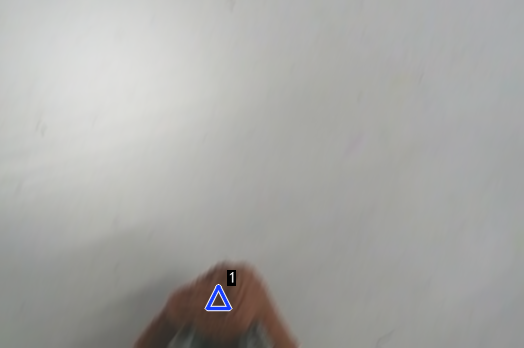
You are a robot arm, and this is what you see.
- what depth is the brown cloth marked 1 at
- about 14.2 cm
